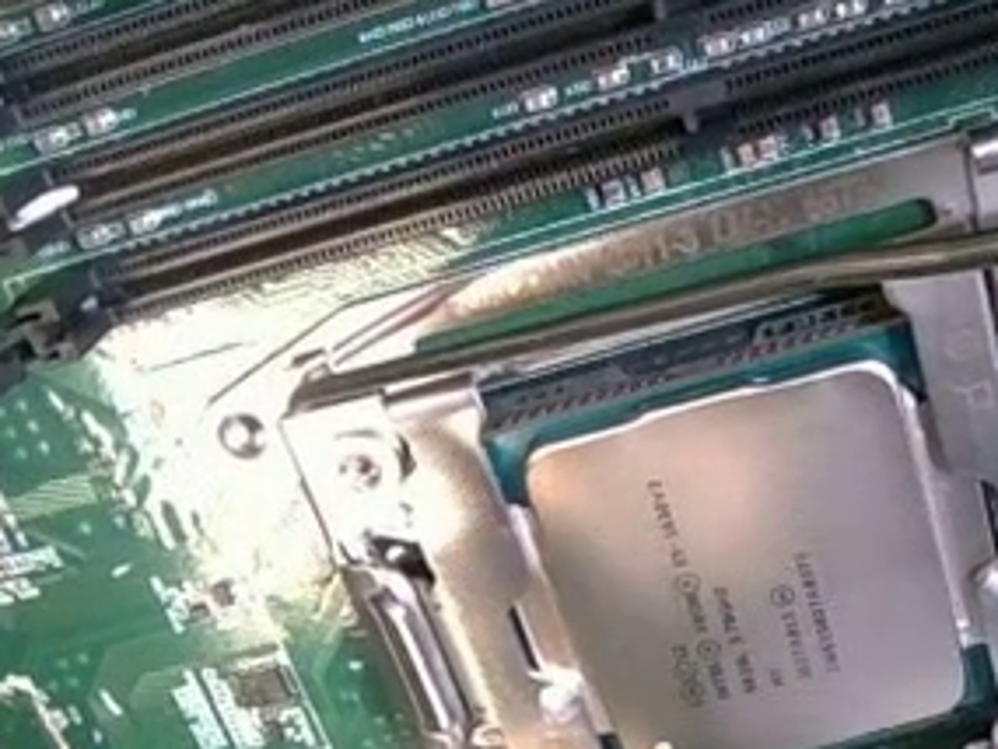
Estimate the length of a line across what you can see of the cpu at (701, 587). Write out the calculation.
Real size ≈ 4.0 cm
Edge pixels: (565, 618), (941, 535)
Size in the image = √((941 - 565)² + (618 - 535)²) = 385 px
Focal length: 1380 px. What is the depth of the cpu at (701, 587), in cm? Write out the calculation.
Distance from the camera = focal length × real size / size in the image = 1380 × 4.0 / 385 = 14.3 cm
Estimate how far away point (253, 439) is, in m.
0.146
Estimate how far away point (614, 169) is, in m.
0.128
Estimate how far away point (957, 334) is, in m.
0.131
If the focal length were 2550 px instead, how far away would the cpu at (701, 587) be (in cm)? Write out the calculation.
Distance from the camera = focal length × real size / size in the image = 2550 × 4.0 / 385 = 26.5 cm
